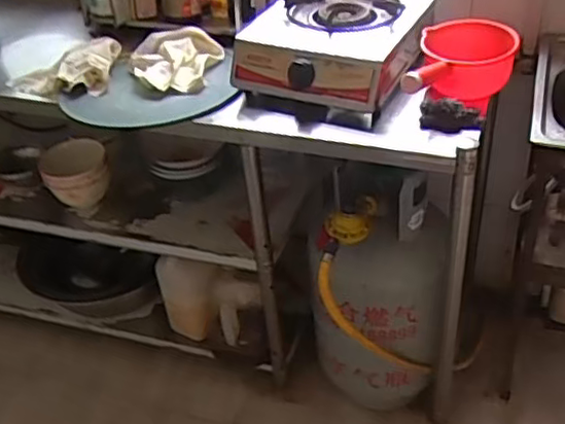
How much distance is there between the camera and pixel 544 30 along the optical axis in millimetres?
1359

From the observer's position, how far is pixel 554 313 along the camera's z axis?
177.8cm

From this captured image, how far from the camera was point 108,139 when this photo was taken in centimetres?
155.2

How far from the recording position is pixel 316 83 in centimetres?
114.6

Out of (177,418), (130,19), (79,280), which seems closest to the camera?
(130,19)

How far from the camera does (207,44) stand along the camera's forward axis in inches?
53.18

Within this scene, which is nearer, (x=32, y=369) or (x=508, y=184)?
(x=508, y=184)

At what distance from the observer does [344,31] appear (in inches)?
47.88

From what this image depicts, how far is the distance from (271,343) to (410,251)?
1.499 ft

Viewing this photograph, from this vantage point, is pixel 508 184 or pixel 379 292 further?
pixel 508 184

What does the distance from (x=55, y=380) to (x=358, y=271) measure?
3.059 ft

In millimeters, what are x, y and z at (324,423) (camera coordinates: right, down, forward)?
(104, 513, 1555)

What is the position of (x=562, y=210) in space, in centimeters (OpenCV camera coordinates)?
(69.6, -0.4, 157.4)

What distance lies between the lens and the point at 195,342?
5.523 ft

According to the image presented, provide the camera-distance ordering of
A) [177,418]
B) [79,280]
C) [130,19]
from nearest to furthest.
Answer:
[130,19], [177,418], [79,280]

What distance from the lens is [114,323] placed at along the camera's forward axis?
5.837ft

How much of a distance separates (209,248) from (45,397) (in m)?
0.67

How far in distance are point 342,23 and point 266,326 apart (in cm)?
71.2

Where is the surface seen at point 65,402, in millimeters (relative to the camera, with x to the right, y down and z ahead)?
(-552, 490, 1696)

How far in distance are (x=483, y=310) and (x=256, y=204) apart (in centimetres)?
78.2

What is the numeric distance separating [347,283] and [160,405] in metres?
0.68

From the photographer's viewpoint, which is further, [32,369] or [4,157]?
[32,369]

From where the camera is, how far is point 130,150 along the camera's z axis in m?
1.54
